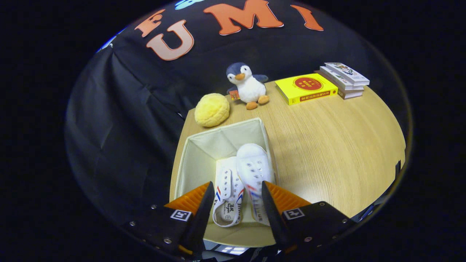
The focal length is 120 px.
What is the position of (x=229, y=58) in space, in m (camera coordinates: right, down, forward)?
(-0.040, -0.507, 0.540)

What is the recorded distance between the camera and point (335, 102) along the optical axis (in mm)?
354

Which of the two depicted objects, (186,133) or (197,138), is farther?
(186,133)

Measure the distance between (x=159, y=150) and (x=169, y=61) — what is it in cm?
75.9

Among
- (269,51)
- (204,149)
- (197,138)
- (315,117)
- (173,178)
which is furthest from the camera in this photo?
(269,51)

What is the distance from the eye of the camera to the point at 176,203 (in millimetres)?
85

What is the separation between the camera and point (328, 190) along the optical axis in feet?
0.68

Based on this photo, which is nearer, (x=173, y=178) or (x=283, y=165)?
(x=283, y=165)

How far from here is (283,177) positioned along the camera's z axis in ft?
0.96

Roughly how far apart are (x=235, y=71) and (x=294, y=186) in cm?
47.4

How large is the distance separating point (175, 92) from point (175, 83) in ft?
0.28

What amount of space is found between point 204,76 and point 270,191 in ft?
2.58

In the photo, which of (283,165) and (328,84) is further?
(328,84)

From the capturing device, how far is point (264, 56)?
0.51m

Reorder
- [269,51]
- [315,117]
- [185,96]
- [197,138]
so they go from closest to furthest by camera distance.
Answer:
1. [197,138]
2. [315,117]
3. [269,51]
4. [185,96]

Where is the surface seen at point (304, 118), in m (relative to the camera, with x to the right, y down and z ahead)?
(0.242, -0.071, 0.379)

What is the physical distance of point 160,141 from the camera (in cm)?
83.2

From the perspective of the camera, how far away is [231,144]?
1.019 feet

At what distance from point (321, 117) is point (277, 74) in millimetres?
440

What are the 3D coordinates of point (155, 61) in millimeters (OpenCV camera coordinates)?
(-547, -578, 495)

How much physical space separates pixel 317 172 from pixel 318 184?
0.140 feet

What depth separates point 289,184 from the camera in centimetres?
27.0

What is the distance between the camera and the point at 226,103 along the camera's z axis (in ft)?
1.55
